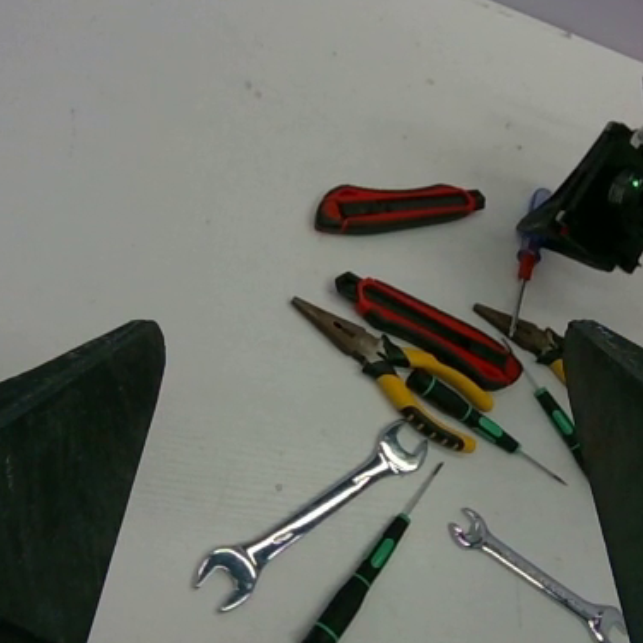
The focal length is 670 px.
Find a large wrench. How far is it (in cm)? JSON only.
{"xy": [243, 563], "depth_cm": 38.0}
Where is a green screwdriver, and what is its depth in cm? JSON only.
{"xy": [339, 614], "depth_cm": 38.0}
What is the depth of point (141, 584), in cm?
35.7
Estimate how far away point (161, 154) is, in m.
0.483
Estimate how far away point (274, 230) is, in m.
0.493
